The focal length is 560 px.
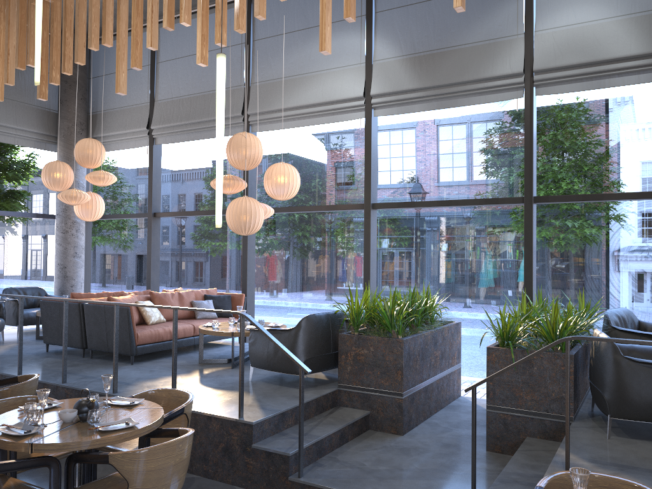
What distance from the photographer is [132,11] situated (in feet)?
19.4

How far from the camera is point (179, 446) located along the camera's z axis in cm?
336

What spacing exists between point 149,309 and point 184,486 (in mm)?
3278

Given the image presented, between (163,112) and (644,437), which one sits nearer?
(644,437)

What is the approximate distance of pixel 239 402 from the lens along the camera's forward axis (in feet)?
15.0

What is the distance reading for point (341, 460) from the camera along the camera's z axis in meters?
4.64

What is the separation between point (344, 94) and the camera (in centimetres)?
774

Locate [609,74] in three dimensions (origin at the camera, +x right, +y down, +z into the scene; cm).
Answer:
(308, -185, 612)

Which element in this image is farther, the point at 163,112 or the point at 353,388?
the point at 163,112

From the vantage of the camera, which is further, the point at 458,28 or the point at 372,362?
the point at 458,28

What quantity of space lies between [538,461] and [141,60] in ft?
17.4

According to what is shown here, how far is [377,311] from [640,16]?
4189 millimetres

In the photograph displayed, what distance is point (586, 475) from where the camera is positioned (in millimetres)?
2273

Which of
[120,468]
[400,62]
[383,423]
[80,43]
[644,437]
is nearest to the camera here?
[120,468]

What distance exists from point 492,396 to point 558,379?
0.57 metres

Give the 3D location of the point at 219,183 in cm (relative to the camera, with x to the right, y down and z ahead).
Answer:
(-62, -36, 330)

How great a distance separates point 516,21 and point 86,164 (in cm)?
653

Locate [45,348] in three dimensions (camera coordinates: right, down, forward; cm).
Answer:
(-387, 144, 780)

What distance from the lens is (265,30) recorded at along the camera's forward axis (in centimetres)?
854

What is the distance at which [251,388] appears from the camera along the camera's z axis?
5571mm

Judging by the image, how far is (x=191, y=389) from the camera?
549cm

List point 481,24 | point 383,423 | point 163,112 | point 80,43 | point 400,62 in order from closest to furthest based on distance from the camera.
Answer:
point 383,423 → point 80,43 → point 481,24 → point 400,62 → point 163,112

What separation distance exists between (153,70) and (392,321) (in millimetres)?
6706
